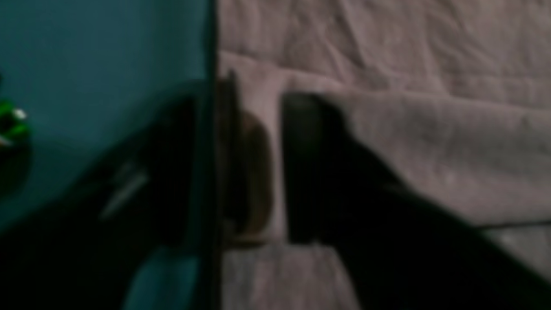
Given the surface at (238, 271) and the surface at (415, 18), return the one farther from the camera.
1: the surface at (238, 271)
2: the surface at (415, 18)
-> 2
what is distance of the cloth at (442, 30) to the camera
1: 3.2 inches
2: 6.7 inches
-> 2
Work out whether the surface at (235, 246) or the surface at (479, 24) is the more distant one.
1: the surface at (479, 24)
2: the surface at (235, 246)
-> 1
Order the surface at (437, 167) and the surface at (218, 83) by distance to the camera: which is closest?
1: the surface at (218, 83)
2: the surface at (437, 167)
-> 1
